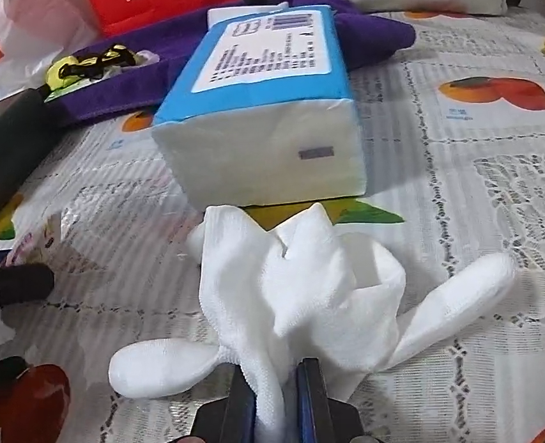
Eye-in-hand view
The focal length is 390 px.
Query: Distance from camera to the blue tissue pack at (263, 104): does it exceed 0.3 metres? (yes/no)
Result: no
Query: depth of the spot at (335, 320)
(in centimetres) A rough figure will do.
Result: about 12 centimetres
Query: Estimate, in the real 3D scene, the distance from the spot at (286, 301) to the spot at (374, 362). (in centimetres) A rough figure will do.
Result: about 3 centimetres
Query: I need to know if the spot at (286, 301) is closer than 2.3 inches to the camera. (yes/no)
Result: no
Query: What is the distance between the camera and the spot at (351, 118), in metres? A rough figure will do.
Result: about 0.16 metres
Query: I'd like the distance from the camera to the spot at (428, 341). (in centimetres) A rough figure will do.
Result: about 12 centimetres
